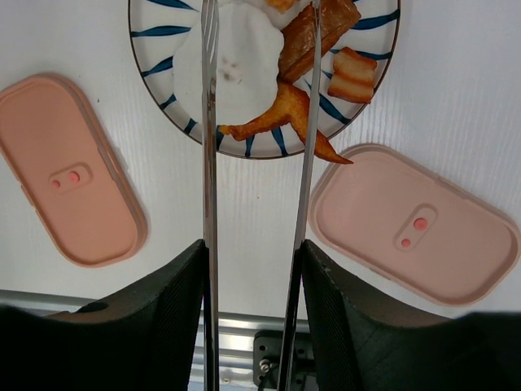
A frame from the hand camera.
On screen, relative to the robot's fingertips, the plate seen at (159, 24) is higher.
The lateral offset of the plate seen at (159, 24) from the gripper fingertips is 77 mm left.
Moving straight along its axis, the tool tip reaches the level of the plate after 191 mm.
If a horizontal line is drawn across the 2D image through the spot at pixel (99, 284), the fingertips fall above it.
